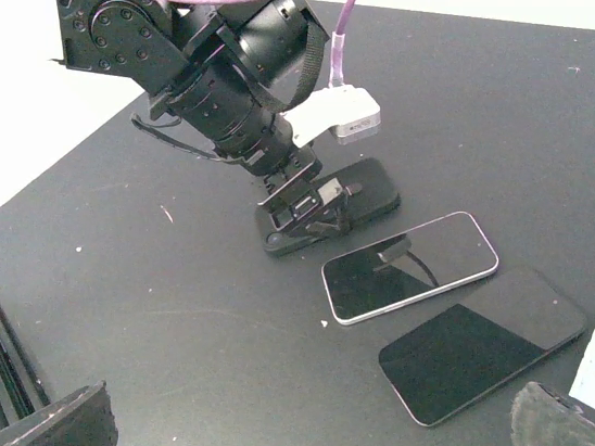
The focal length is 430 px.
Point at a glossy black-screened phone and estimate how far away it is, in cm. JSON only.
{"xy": [515, 320], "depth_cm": 32.5}
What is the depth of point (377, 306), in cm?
37.2
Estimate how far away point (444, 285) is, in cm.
36.0
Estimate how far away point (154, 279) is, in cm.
48.1
